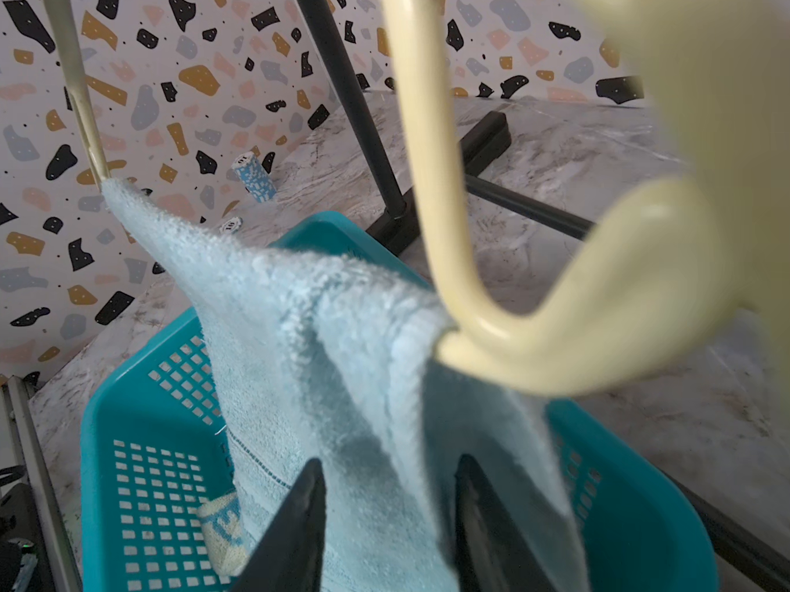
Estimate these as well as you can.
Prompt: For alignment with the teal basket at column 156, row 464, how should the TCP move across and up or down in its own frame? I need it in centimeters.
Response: Left by 19.2 cm and down by 19.5 cm

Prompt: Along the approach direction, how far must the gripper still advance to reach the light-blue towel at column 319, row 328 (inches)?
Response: 0.2 in

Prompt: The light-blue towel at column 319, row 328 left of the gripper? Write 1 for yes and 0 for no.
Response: 1

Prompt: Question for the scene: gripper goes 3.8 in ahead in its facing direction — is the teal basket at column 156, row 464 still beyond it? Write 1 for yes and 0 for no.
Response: 1

